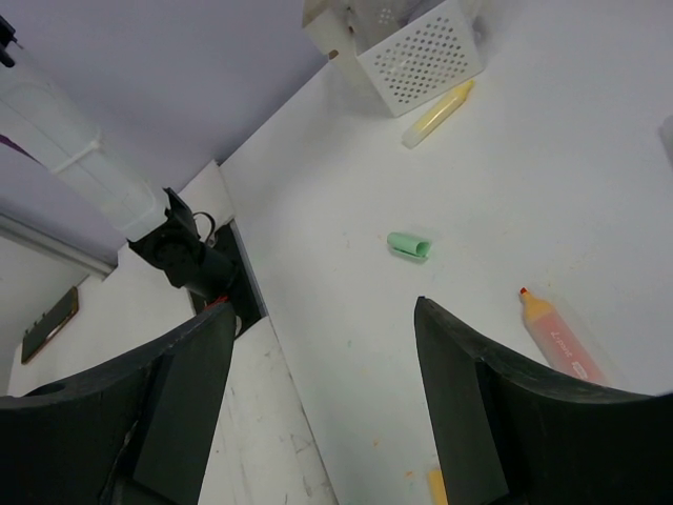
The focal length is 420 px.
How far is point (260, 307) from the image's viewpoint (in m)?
0.517

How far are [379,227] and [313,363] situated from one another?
16.3 cm

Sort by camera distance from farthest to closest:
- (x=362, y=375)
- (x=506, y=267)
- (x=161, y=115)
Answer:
(x=161, y=115)
(x=362, y=375)
(x=506, y=267)

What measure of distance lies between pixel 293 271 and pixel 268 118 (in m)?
0.363

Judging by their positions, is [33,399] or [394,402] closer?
[33,399]

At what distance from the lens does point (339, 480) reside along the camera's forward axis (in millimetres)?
360

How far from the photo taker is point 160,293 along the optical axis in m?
0.663

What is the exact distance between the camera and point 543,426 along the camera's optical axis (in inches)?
2.21

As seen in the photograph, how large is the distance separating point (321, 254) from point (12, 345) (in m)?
0.817

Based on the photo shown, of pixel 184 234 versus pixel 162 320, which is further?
pixel 162 320

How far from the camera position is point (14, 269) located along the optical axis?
781 millimetres

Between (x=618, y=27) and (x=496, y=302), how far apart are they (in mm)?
307

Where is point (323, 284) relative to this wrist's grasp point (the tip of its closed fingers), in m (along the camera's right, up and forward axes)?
(-0.012, -0.014, 0.326)

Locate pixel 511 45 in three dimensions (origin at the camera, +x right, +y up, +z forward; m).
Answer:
(0.201, 0.243, 0.477)

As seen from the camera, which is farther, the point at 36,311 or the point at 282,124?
the point at 36,311

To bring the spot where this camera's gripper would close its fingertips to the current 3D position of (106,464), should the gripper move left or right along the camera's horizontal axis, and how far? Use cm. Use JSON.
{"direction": "left", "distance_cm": 3.3}

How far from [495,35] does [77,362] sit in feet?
2.678

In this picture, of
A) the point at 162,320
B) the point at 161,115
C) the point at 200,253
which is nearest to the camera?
the point at 200,253

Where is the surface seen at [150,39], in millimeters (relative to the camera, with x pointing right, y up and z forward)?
(-275, 316, 602)

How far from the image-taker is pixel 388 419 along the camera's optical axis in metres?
0.360

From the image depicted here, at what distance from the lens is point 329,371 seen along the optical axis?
16.39 inches

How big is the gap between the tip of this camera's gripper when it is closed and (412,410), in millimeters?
242

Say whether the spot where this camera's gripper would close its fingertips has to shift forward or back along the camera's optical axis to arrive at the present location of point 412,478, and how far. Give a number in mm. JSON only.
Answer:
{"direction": "forward", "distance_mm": 178}

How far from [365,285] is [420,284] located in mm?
63

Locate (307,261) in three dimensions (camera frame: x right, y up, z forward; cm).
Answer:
(-3.8, -0.7, 50.7)

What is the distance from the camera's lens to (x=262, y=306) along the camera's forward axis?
0.517m

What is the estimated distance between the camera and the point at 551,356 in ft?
0.996
